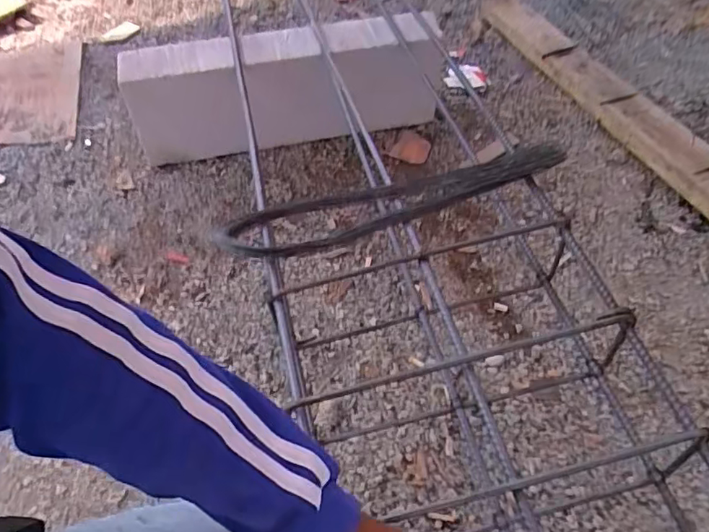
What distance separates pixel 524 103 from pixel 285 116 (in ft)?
1.778

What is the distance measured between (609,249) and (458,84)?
21.96 inches

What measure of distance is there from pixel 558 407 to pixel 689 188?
51.5 cm

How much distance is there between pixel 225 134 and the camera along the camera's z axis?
1.076 m

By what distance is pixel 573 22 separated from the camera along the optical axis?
4.950 feet

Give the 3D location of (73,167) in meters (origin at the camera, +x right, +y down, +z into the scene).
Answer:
(-0.558, -0.196, 1.096)

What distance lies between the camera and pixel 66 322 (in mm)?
284

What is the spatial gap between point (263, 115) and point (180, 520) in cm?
83.3

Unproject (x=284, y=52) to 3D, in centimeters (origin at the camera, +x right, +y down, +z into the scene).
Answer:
(-13.3, -40.2, 104.0)

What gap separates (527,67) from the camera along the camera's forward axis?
1.360m

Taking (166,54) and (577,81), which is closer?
(166,54)

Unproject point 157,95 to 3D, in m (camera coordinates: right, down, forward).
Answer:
(-0.370, -0.318, 1.034)

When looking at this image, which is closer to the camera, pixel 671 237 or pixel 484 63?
pixel 671 237

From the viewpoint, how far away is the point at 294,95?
105.8 cm

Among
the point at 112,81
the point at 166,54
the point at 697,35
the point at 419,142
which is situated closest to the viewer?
the point at 166,54

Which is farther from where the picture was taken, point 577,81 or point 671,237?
point 577,81

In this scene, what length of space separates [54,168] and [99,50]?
378 mm

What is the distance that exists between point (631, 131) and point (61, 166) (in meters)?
1.139

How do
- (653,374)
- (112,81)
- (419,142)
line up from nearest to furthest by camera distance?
(653,374) < (419,142) < (112,81)

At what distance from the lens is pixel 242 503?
0.331 metres

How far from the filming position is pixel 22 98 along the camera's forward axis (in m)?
1.183

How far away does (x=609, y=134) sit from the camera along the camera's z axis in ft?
3.811

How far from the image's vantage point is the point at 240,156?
1.132 m
